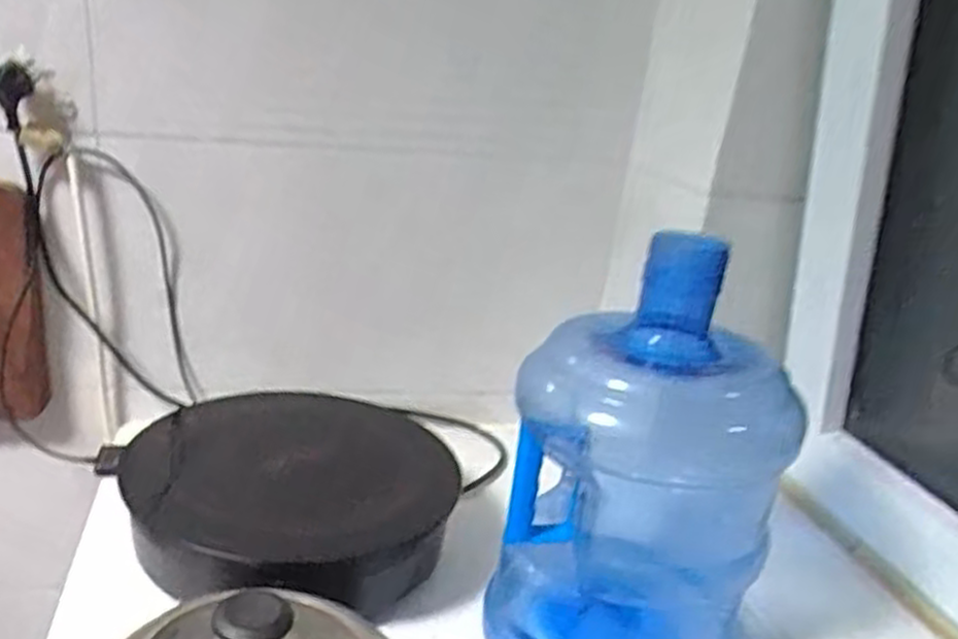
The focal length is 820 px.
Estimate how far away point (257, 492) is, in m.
0.765
